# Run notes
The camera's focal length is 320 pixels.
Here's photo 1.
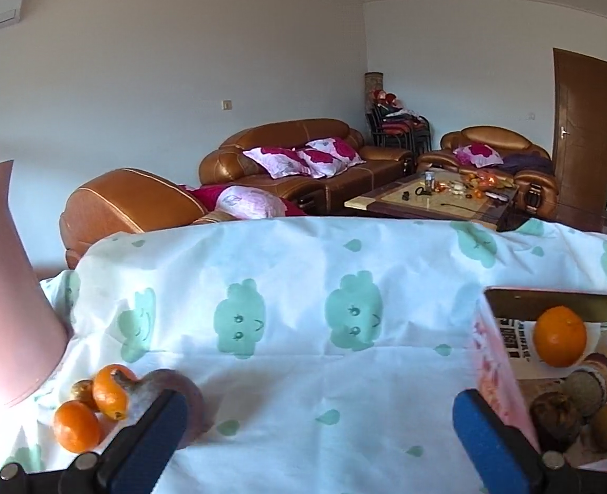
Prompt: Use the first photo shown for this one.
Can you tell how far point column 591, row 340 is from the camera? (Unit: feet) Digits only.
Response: 0.6

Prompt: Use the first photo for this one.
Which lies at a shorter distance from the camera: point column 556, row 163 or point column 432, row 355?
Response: point column 432, row 355

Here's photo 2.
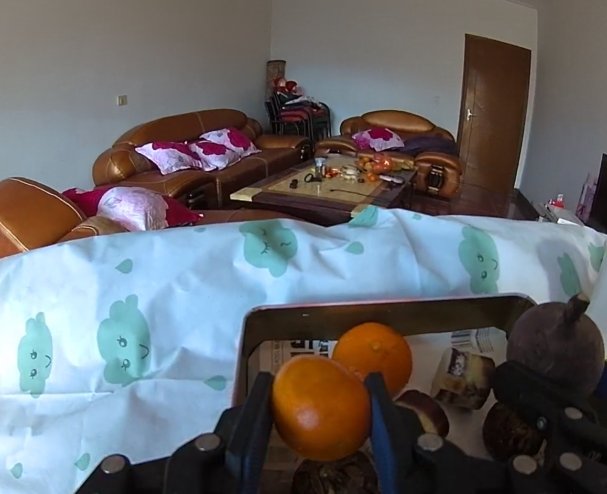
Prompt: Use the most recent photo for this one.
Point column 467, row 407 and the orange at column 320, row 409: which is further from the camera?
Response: point column 467, row 407

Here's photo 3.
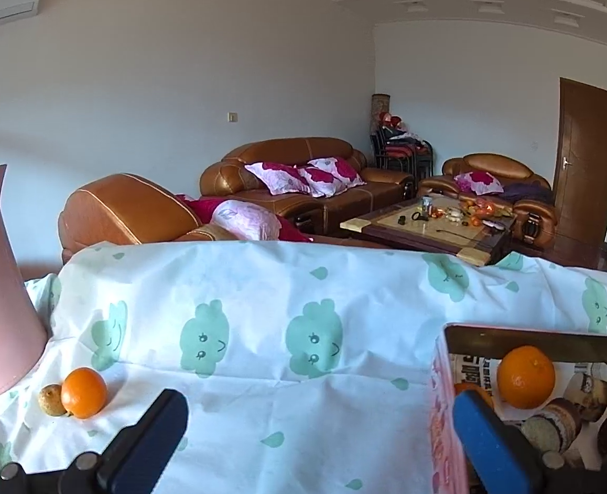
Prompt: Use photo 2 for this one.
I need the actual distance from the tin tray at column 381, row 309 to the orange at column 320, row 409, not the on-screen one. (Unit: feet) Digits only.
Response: 0.4

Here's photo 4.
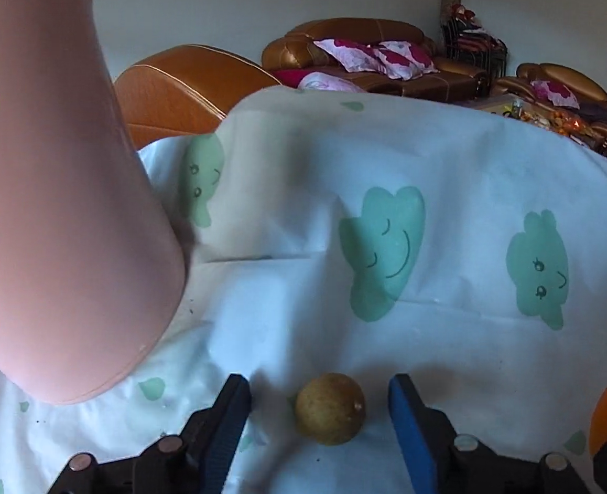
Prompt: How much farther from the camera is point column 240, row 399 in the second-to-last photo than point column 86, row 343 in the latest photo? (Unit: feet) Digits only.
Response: 0.3

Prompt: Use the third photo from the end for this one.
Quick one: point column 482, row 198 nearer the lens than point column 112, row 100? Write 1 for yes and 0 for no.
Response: 0

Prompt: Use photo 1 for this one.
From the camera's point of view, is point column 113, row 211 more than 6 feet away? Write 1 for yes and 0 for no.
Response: 0

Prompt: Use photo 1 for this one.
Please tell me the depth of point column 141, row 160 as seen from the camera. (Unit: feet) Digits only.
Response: 7.0

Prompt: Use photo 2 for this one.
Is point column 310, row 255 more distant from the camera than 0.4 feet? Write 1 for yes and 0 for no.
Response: 1

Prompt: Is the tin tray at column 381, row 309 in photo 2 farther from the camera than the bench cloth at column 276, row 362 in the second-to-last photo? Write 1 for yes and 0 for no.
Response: 0

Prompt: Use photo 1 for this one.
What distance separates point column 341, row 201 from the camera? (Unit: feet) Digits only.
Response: 8.0

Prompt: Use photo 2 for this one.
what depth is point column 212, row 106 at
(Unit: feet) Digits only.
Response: 10.8

